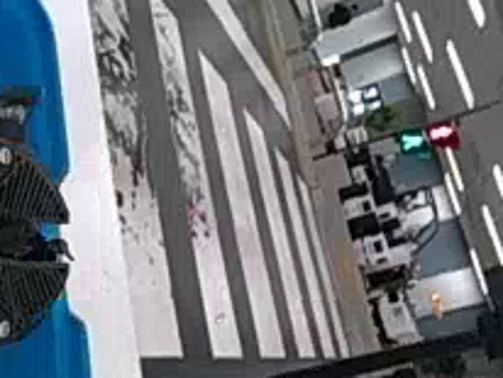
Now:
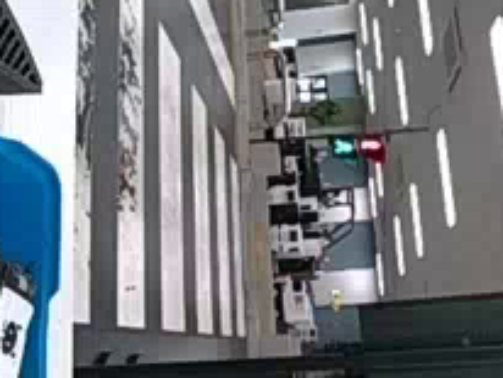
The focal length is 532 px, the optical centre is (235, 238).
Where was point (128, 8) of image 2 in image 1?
[164, 38]
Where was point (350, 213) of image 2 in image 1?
[432, 213]
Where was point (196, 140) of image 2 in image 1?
[259, 162]
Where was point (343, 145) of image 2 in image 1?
[410, 139]
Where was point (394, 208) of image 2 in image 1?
[479, 196]
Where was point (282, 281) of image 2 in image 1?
[376, 295]
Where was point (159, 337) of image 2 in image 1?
[260, 365]
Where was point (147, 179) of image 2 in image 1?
[217, 204]
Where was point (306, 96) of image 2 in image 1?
[360, 108]
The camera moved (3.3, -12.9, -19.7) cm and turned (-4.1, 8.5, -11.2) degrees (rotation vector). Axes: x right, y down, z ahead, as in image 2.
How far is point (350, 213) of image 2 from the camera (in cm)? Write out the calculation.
Match in image 1: (432, 213)
Lens distortion: small
Corrected for the turn = (432, 213) rotated by (4.1, -8.5, 11.2) degrees = (352, 207)
Disparity in y = 207 - 213 = -6 px, too small to triangulate
Estimated depth ≈ 835.5 cm
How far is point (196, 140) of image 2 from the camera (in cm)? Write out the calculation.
Match in image 1: (259, 162)
Lens distortion: small
Corrected for the turn = (259, 162) rotated by (4.1, -8.5, 11.2) degrees = (198, 121)
Disparity in y = 121 - 140 = -19 px
Pixels from centre = 121 - 238 = -117 px
Depth = (focal length * move down - pixels from centre * move ahead) / disparity = (532 * (-12.9) - (-117) * (-19.7)) / (-19) = (-6862.8 - 2304.9) / (-19) = -9167.7 / (-19) = 482.5 cm
